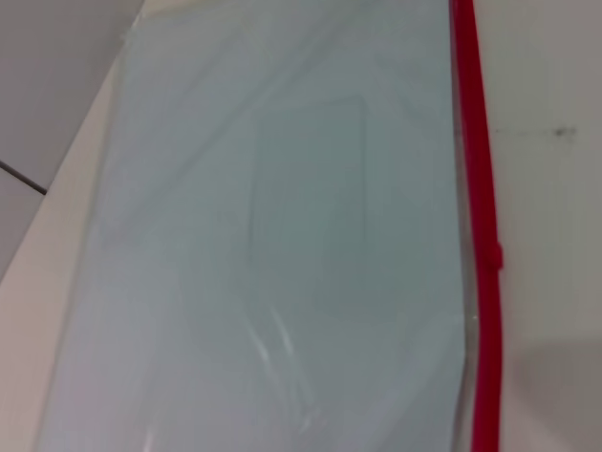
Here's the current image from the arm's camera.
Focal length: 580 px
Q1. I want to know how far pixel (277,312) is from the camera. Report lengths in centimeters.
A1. 27.3

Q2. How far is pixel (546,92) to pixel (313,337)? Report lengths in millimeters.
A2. 152

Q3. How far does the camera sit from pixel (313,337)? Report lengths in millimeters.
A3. 261

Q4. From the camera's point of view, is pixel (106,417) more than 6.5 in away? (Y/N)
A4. Y

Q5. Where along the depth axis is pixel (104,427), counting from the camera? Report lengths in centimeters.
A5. 28.6

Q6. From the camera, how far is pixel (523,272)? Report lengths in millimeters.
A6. 238

